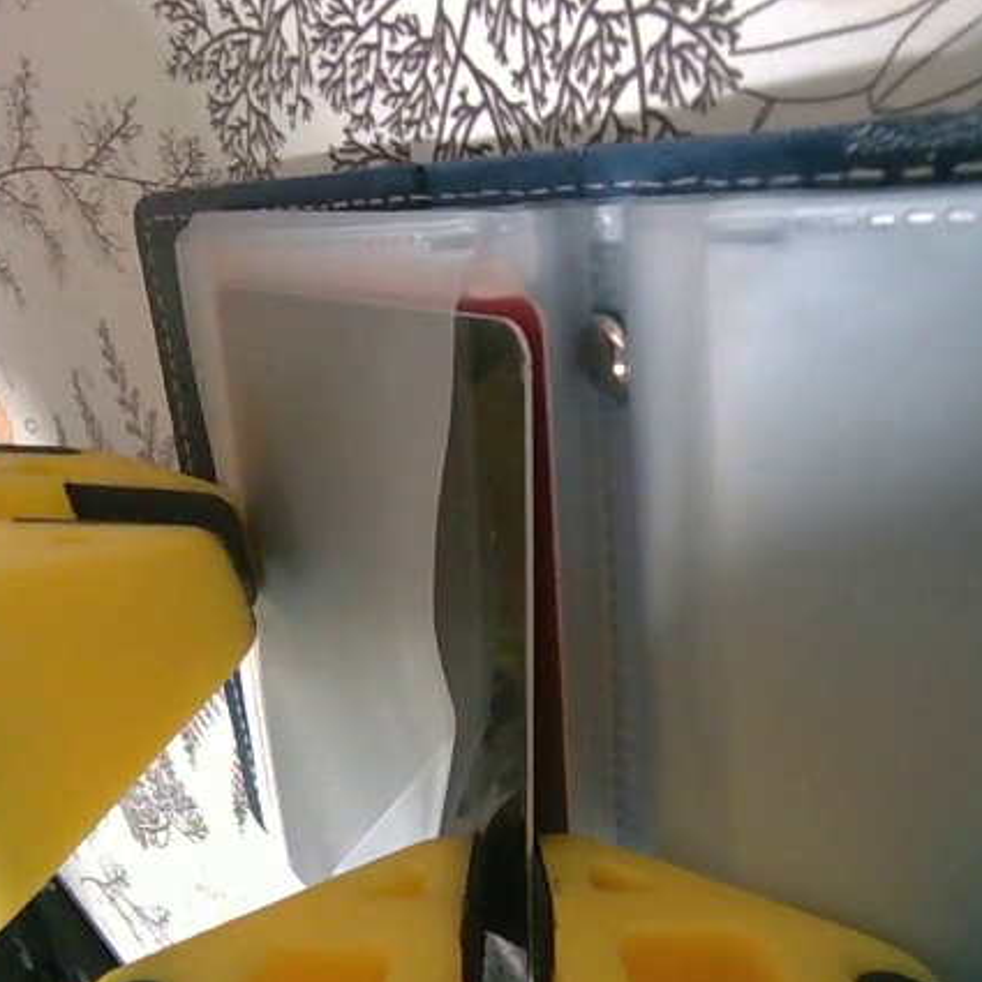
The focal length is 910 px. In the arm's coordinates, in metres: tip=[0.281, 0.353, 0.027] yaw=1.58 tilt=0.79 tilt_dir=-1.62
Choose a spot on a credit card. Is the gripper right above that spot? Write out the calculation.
Credit card: at (497, 509)
Going straight down, the gripper lands at: (554, 837)
Offset right in the image ≈ -0.009 m
Offset up in the image ≈ 0.035 m
Image right, in the arm's axes = (cos(yaw), sin(yaw)) = (cos(1.58), sin(1.58)) = (-0.009, 1.000)
Image up, in the arm's axes = (-sin(yaw), cos(yaw)) = (-1.000, -0.009)
Move = offset right × image right + offset up × image up = -0.009 × (-0.009, 1.000) + 0.035 × (-1.000, -0.009) = (-0.035, -0.009) m
New position = tip + move = (0.281, 0.353) + (-0.035, -0.009) = (0.246, 0.344) m
Length of the move = √((-0.035)² + (-0.009)²) = 0.036 m
Lined up (within 0.02 m)? 0.036 ≥ 0.02, so no
